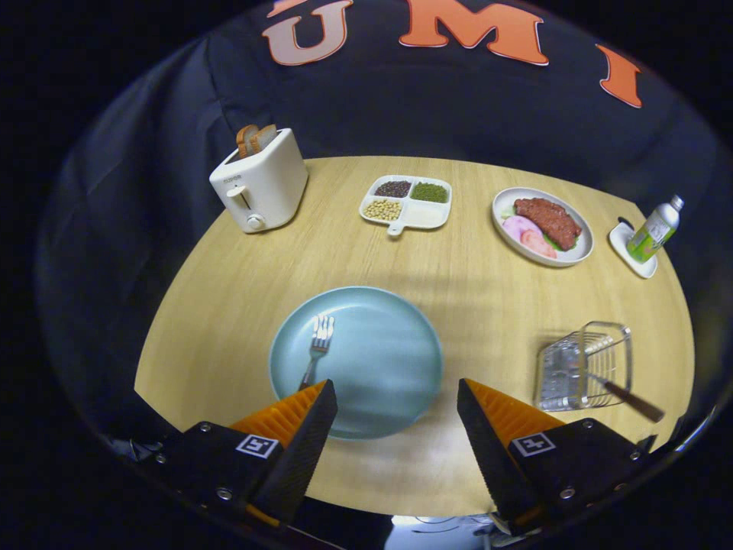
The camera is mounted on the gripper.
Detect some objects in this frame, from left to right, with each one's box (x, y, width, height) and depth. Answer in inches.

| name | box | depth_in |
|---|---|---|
| white toaster | [209, 128, 99, 105] | 13.3 |
| bread slice | [236, 125, 23, 33] | 12.1 |
| bread slice | [248, 125, 28, 29] | 12.1 |
| light blue plate | [269, 286, 175, 153] | 10.9 |
| silver fork | [299, 315, 35, 75] | 11.7 |
| white divided dish | [359, 175, 94, 62] | 16.0 |
| white divided dish | [492, 187, 102, 80] | 16.3 |
| brown meat | [514, 199, 67, 51] | 14.6 |
| metal wire basket | [534, 321, 98, 90] | 8.5 |

